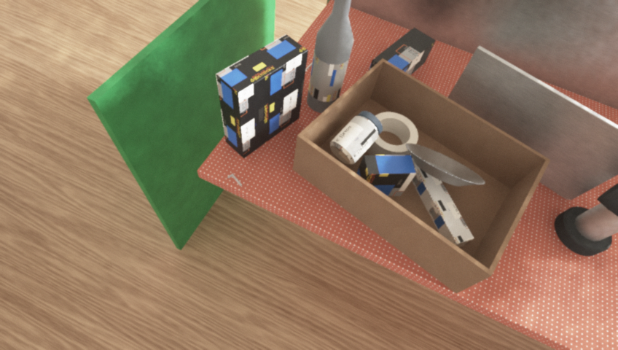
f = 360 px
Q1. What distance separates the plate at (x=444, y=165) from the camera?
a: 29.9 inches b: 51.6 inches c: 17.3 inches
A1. a

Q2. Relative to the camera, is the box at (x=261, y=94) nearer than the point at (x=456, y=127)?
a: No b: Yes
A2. b

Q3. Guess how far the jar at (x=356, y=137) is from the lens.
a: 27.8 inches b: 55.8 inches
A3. a

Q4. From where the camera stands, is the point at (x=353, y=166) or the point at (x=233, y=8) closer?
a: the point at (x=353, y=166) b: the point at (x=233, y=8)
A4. a

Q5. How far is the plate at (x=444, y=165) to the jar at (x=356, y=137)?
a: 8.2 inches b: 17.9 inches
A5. a

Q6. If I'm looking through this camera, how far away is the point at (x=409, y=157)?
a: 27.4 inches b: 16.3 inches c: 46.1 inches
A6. a

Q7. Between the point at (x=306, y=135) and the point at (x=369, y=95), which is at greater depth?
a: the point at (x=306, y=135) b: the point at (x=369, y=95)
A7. b

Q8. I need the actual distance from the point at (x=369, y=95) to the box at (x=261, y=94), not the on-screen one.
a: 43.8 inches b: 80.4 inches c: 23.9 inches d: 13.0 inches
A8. d

